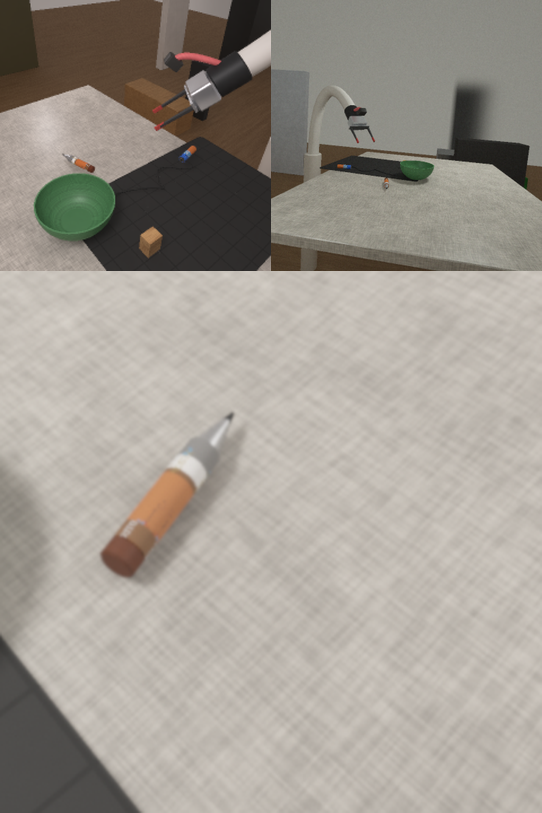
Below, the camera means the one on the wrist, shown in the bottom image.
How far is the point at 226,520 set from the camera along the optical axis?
331 mm

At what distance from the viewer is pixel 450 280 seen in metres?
0.43

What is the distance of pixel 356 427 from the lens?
366 millimetres

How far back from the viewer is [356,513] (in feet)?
1.10

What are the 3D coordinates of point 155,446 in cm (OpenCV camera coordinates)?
(-5.9, -4.8, 35.4)

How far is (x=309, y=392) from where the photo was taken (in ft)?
1.24

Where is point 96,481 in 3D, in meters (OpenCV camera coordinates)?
(-0.086, -0.030, 0.340)

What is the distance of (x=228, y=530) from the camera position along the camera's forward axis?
328 millimetres

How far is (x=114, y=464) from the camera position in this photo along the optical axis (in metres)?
0.35

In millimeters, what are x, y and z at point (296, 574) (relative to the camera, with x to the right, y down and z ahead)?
(11, 15, 317)

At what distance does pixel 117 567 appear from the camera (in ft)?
0.99

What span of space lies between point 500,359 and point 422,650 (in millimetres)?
184

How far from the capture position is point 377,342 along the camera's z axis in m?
0.40
